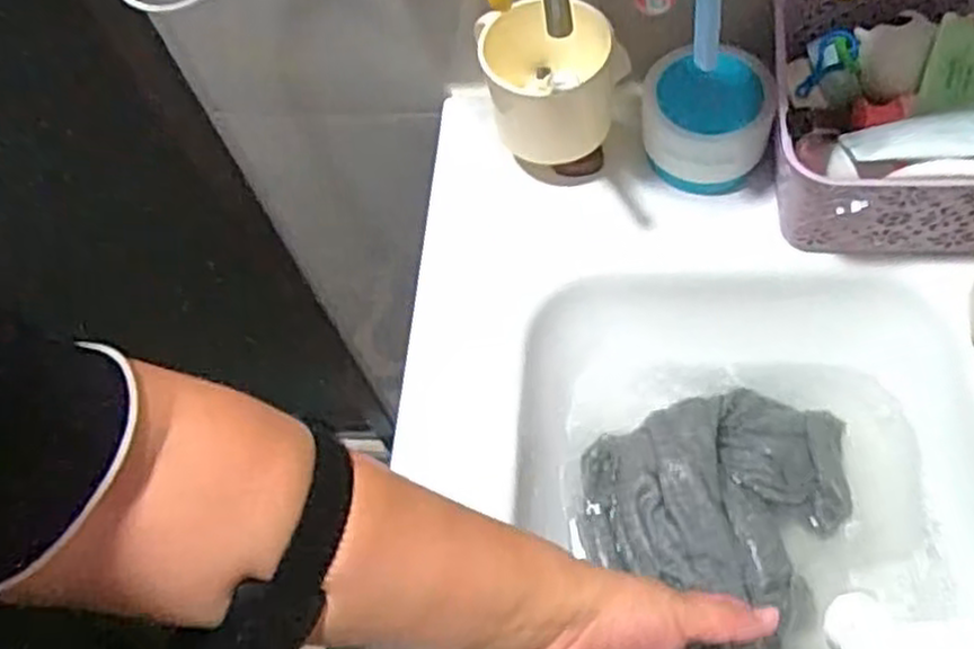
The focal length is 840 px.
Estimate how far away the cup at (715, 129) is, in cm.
57.9
